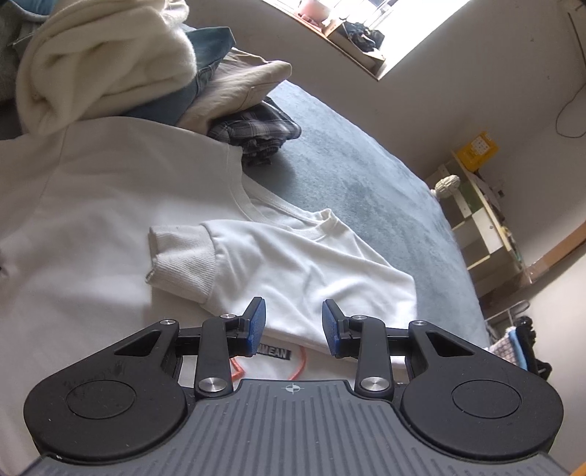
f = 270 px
(1) Is the camera more than 40 centimeters away from the cream fleece seen at (103, 62)?
[A] No
[B] Yes
Solution: A
(2) Distance from the beige garment seen at (242, 84) to the cream fleece seen at (103, 62)?
[A] 18.6 centimeters
[B] 6.4 centimeters
[C] 10.9 centimeters
Solution: A
(3) Which sits closer to the camera, pixel (232, 307) or the beige garment seen at (242, 84), in this frame?
[A] the beige garment seen at (242, 84)
[B] pixel (232, 307)
Solution: B
(4) What depth would a depth sensor at the camera report for the white sweatshirt seen at (92, 205)?
[A] 20.6 centimeters
[B] 38.6 centimeters
Solution: A
(5) Does the camera see pixel (135, 187) at a greater distance than pixel (205, 214)?
[A] Yes
[B] No
Solution: B
